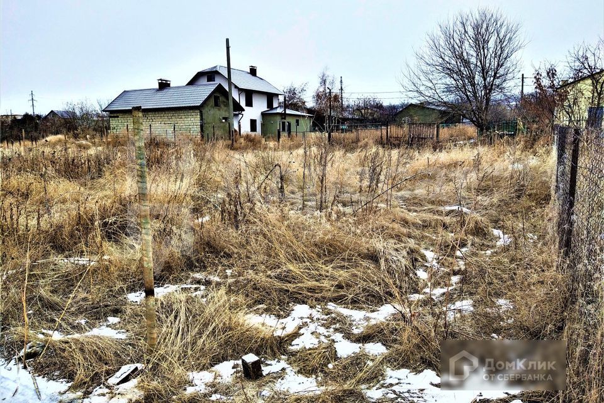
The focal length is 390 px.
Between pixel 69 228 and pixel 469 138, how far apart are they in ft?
50.0

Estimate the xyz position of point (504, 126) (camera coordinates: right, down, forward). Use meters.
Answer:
(9.32, -3.47, 17.80)

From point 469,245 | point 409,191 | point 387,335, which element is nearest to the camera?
point 387,335

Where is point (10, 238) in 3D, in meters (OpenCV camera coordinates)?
(-2.69, 0.34, 3.56)

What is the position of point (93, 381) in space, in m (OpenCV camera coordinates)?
(-1.10, 0.95, 2.04)

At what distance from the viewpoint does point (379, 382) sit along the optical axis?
202 centimetres

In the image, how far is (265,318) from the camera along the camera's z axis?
266 cm

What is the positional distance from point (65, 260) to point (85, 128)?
2103 cm

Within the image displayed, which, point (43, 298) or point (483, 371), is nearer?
point (483, 371)

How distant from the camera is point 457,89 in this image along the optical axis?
18797mm

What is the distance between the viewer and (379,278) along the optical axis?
3.12 meters

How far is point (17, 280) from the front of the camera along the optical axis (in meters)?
3.04

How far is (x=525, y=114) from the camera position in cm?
1274

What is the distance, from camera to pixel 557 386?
180 cm

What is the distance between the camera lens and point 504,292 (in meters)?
2.86

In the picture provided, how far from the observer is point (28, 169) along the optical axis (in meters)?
5.93

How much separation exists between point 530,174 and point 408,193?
2.12 metres

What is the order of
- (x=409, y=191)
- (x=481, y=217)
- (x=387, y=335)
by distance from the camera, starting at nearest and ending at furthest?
(x=387, y=335)
(x=481, y=217)
(x=409, y=191)

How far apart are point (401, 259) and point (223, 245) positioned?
5.44 ft

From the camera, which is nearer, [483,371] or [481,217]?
[483,371]

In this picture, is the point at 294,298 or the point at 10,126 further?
the point at 10,126

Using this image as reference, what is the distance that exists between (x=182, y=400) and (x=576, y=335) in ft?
6.68

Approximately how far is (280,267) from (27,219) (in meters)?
2.47
